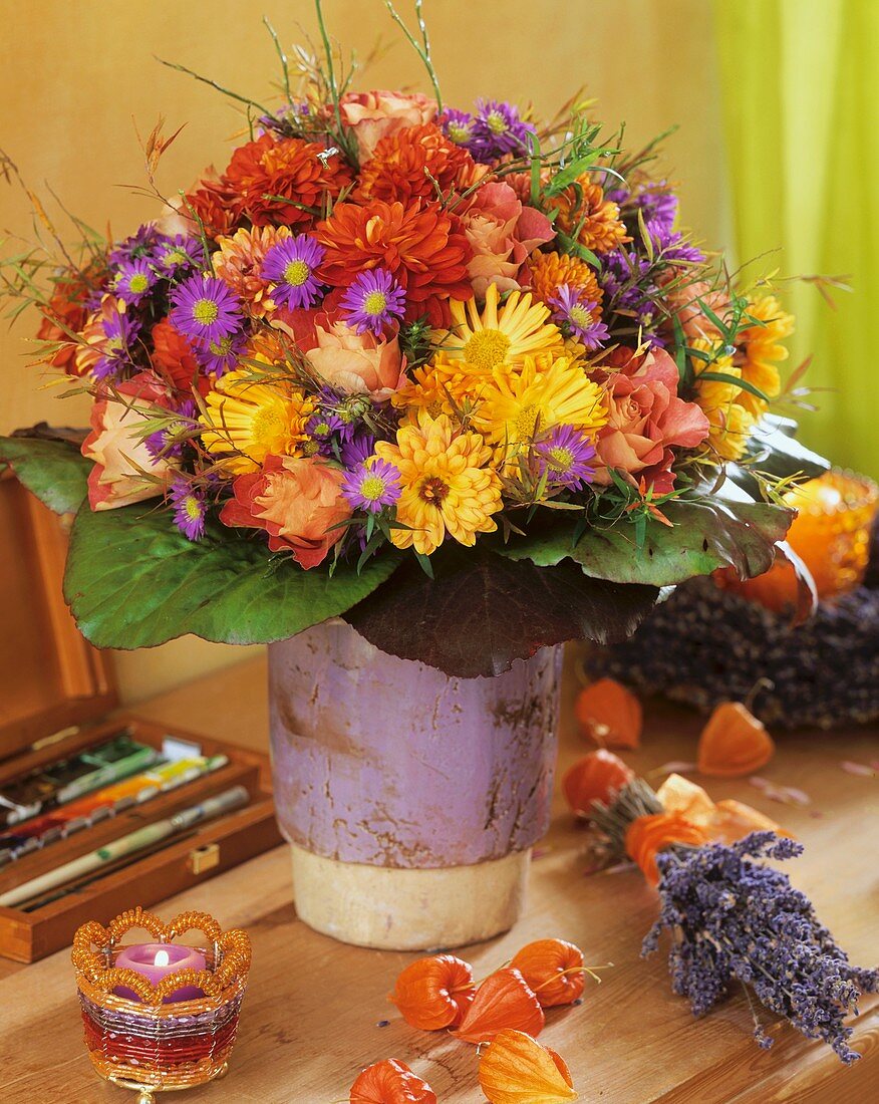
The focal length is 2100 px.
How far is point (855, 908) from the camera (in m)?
1.140
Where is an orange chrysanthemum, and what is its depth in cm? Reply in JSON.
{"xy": [399, 252], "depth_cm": 93.6}
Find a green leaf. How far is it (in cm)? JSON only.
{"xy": [197, 584], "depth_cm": 97.2}
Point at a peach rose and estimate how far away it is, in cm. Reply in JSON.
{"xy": [646, 420], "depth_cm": 96.5}
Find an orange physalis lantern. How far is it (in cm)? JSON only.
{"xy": [502, 1008], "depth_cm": 100.9}
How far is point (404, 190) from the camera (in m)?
0.959
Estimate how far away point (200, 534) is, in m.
0.990
